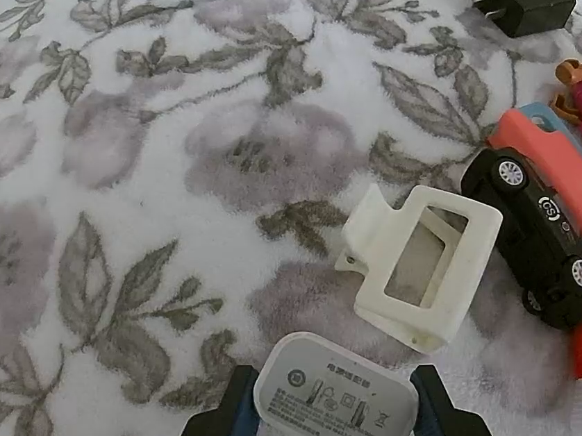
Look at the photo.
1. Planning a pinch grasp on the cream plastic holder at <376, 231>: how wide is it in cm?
4.5 centimeters
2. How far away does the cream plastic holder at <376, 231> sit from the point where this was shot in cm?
14.0 centimeters
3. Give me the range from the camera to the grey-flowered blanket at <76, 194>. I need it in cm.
16.3 centimeters
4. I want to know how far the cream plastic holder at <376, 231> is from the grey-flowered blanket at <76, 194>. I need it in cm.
13.2 centimeters
